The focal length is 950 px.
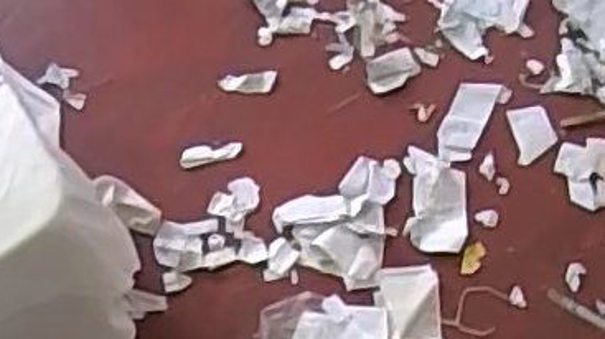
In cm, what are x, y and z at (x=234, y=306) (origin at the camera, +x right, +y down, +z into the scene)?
(-11.8, 24.0, 165.6)

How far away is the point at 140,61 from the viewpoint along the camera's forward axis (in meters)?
1.968

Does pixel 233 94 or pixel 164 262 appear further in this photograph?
pixel 233 94

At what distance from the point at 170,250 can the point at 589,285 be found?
2.488 feet

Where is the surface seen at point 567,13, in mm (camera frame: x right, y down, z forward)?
(564, -330, 2016)

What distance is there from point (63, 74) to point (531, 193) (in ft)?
3.108

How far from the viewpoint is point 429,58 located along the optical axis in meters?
1.958

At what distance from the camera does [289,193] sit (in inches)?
69.97

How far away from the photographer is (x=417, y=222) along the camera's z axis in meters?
1.748

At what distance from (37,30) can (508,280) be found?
3.509 feet

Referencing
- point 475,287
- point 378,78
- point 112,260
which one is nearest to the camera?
point 112,260

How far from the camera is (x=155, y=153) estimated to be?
1.834 m

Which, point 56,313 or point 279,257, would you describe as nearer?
point 56,313

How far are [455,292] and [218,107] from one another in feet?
1.989

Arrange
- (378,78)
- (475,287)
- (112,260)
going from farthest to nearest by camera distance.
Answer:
(378,78), (475,287), (112,260)

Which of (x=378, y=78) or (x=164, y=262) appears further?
(x=378, y=78)

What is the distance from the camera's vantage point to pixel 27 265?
52.30 inches

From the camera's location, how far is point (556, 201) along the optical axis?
70.29 inches

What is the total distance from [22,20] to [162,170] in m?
0.467

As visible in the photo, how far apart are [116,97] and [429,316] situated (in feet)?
2.501

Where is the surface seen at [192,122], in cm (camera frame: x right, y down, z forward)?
(-21.7, -9.2, 189.3)

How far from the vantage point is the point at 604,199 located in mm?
1778

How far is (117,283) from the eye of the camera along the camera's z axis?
4.534ft
